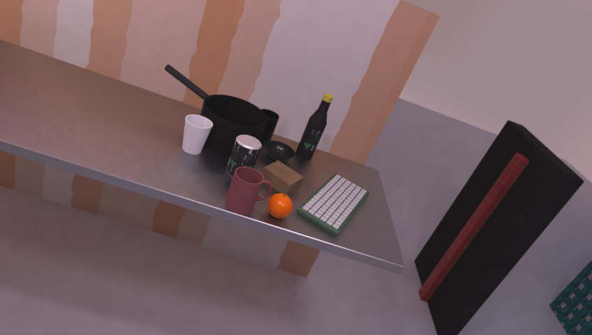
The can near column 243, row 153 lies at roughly 1.14 m from the camera.
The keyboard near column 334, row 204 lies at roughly 1.22 m from the camera.
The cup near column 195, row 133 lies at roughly 1.16 m from the camera.
